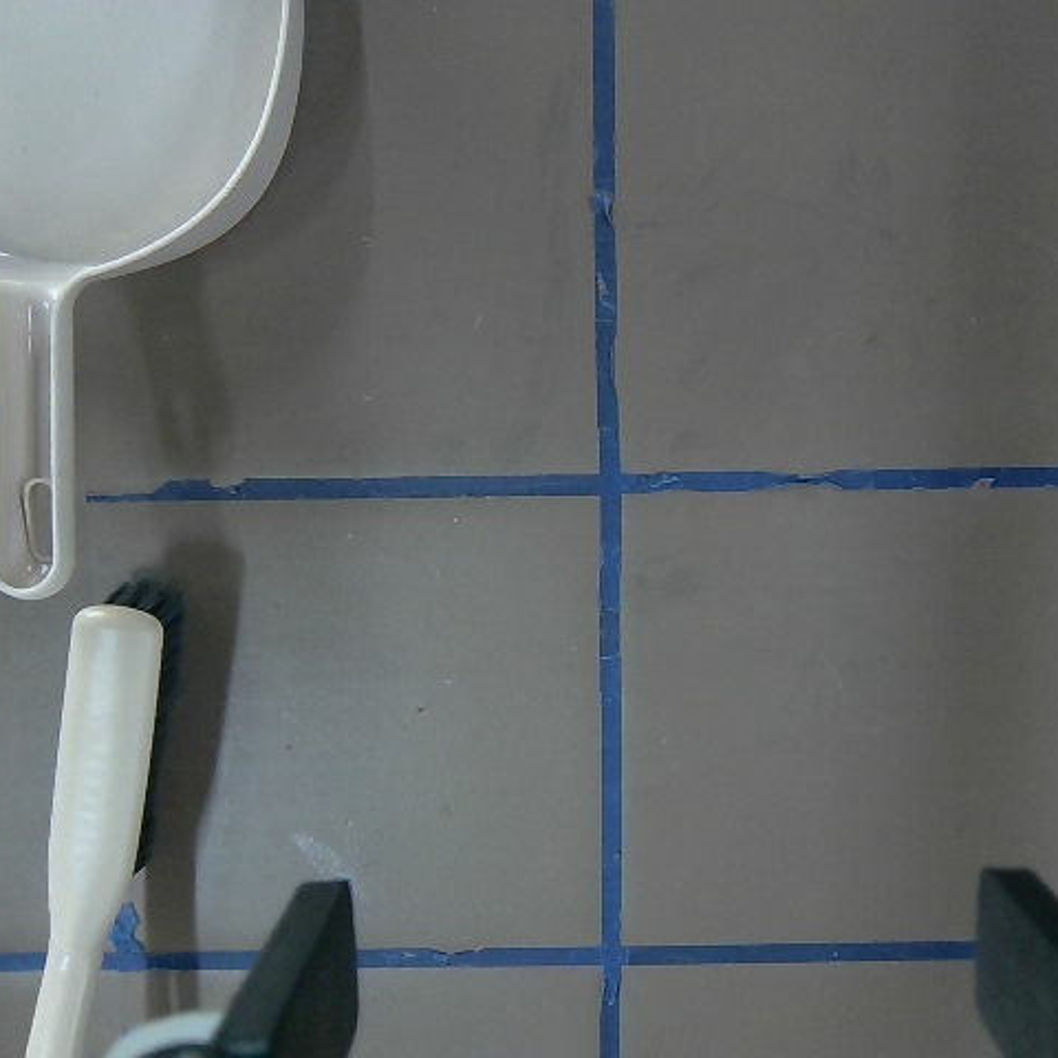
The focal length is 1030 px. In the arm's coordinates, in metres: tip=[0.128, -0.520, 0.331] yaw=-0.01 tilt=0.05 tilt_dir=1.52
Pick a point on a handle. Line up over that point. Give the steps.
Handle: pixel (31, 318)
Spot straight below the gripper: (608, 608)
Error right in the image ≈ -0.229 m
Error up in the image ≈ 0.133 m
Image right, in the arm's axes = (cos(yaw), sin(yaw)) = (cos(-0.01), sin(-0.01)) = (1.000, -0.010)
Image up, in the arm's axes = (-sin(yaw), cos(yaw)) = (0.010, 1.000)
Move = error right × image right + error up × image up = -0.229 × (1.000, -0.010) + 0.133 × (0.010, 1.000) = (-0.228, 0.135) m
New position = tip + move = (0.128, -0.520) + (-0.228, 0.135) = (-0.100, -0.385) m
Distance to move = √((-0.228)² + 0.135²) = 0.265 m
Lined up already (within 0.02 m)? 0.265 ≥ 0.02, so no
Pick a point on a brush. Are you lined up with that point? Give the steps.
Brush: pixel (124, 649)
Spot straight below the gripper: (608, 608)
Error right in the image ≈ -0.210 m
Error up in the image ≈ -0.005 m
Image right, in the arm's axes = (cos(yaw), sin(yaw)) = (cos(-0.01), sin(-0.01)) = (1.000, -0.010)
Image up, in the arm's axes = (-sin(yaw), cos(yaw)) = (0.010, 1.000)
Move = error right × image right + error up × image up = -0.210 × (1.000, -0.010) + (-0.005) × (0.010, 1.000) = (-0.210, -0.003) m
New position = tip + move = (0.128, -0.520) + (-0.210, -0.003) = (-0.082, -0.523) m
Distance to move = √((-0.210)² + (-0.003)²) = 0.210 m
Lined up (within 0.02 m)? 0.210 ≥ 0.02, so no
